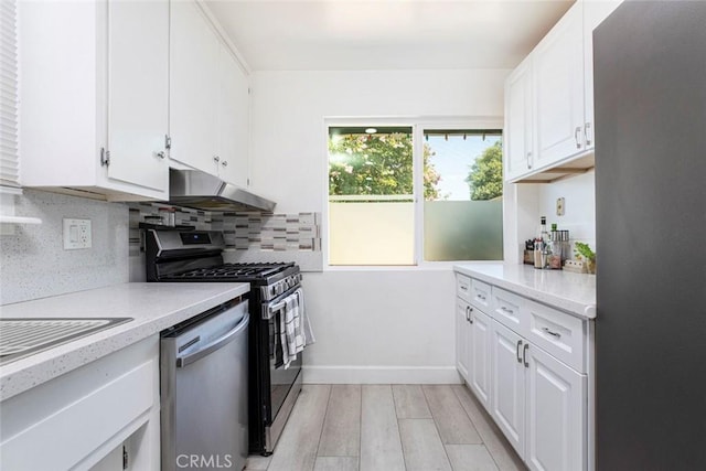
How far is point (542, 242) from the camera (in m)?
2.355
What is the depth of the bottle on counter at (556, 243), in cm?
225.6
